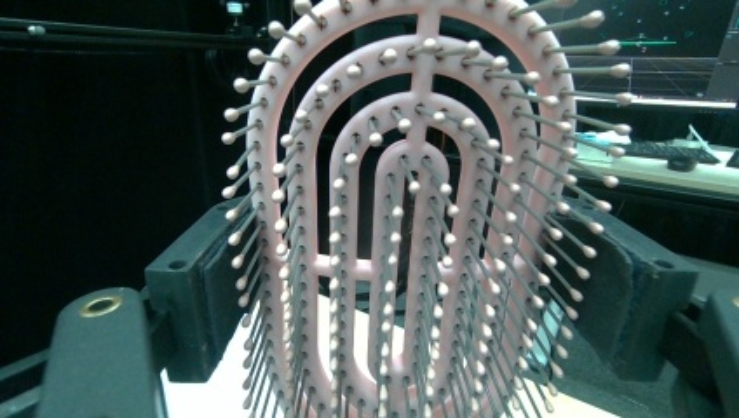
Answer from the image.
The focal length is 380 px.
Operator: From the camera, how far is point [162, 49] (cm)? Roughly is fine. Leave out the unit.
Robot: 108
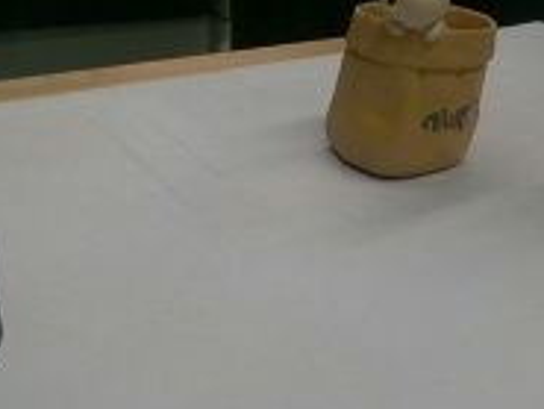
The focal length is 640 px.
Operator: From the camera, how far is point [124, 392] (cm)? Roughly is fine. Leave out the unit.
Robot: 20
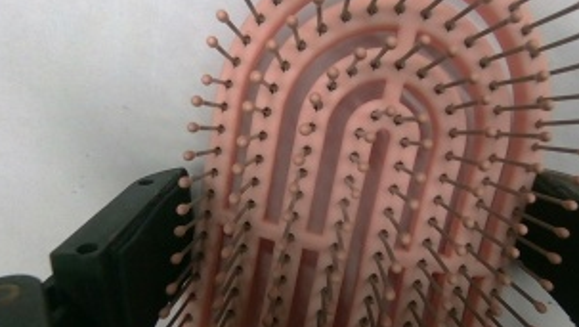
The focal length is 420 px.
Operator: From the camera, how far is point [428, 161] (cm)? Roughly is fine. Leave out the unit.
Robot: 8
